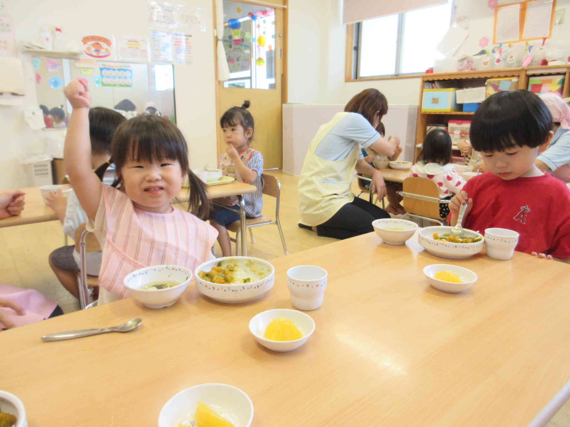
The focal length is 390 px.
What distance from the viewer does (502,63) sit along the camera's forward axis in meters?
4.08

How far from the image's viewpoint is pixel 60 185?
1.81 meters

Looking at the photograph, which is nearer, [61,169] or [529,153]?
[529,153]

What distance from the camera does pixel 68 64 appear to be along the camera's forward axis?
417cm

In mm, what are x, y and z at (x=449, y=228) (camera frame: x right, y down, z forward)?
(523, 47, 1235)

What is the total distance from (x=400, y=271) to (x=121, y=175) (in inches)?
32.4

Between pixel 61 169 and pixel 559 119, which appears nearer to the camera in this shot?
pixel 559 119

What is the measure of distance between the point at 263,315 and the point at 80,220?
4.09 ft

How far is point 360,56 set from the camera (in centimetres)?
631

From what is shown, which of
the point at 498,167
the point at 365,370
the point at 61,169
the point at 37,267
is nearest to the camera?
the point at 365,370

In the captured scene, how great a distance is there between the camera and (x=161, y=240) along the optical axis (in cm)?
112

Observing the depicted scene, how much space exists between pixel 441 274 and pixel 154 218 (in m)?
0.81

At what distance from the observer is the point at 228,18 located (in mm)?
5355

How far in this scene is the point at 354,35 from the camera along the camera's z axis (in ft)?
20.7

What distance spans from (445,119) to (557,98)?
2.93 m

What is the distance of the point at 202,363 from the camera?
0.62 m

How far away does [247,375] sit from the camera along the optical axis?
0.60 meters

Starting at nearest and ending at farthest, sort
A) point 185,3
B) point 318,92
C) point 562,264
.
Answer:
point 562,264
point 185,3
point 318,92

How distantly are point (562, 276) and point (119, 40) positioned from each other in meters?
4.81

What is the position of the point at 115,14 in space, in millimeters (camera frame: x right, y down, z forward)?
(-1913, -2249, 4371)

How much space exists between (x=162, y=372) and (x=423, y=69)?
5.64 meters

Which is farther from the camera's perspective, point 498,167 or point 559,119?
point 559,119

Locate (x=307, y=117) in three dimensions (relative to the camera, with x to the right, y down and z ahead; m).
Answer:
(0.33, -1.41, 5.68)
